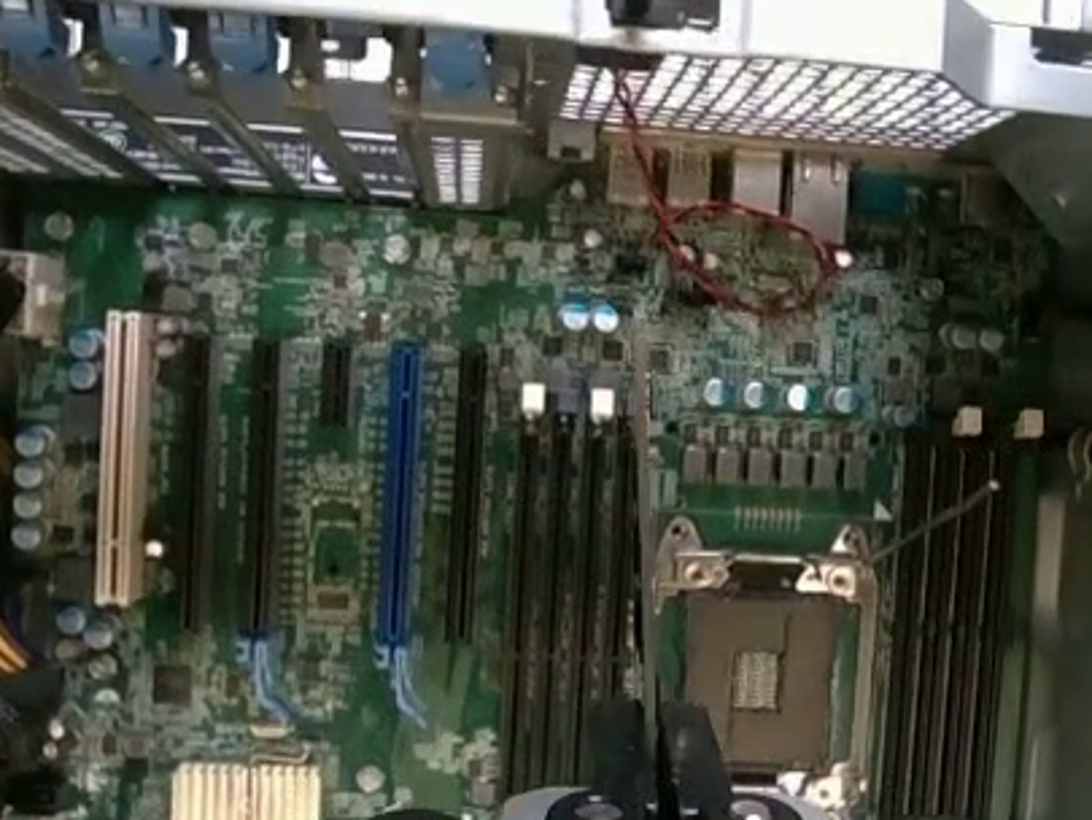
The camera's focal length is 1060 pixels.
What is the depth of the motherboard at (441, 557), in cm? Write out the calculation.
Actual size ≈ 28.0 cm
Opposite edges: (28, 565), (920, 548)
Apparent size = √((920 − 28)² + (565 − 548)²) = 892 px
Distance from the camera = focal length × actual size / apparent size = 1060 × 28.0 / 892 = 33.3 cm
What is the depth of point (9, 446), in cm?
31.7
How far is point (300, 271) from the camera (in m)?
0.327
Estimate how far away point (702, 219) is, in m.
0.334
